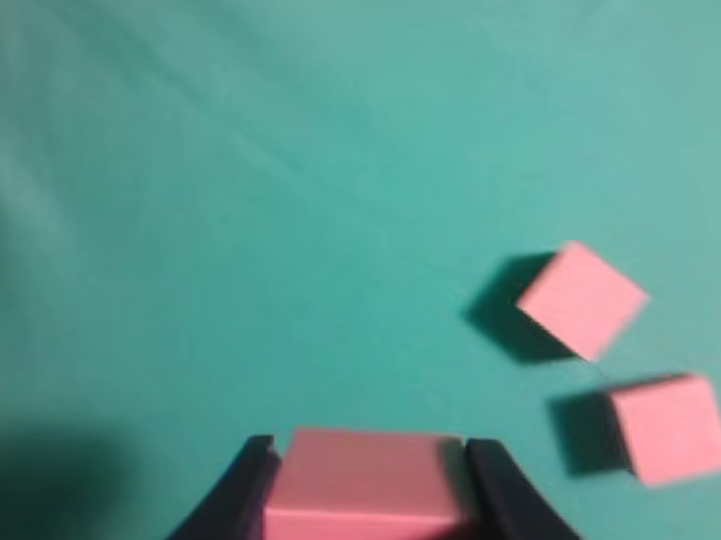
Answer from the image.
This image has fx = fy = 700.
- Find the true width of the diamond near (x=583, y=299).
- 32 millimetres
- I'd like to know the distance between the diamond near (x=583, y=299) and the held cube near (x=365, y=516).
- 163 millimetres
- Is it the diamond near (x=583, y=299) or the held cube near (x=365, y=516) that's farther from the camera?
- The diamond
